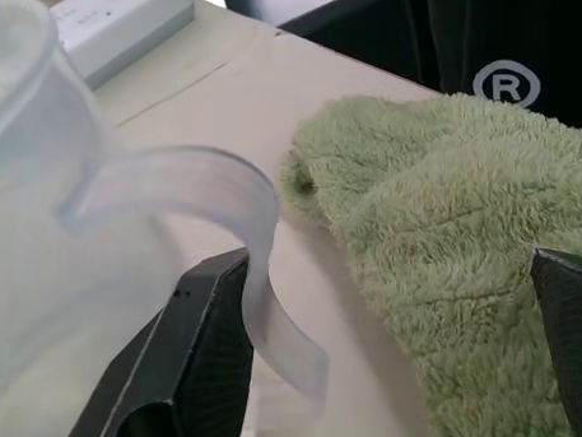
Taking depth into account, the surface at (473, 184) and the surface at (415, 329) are 1.4 inches apart.
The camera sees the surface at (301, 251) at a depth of 6.7 inches.
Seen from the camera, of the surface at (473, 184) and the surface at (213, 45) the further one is the surface at (213, 45).
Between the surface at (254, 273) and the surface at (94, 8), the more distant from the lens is the surface at (94, 8).
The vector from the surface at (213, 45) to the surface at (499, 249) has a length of 11.2 inches.
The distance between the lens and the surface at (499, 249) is 4.1 inches.
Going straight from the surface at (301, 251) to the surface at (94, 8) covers 11.2 inches.
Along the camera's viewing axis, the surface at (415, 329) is 4.1 inches out.
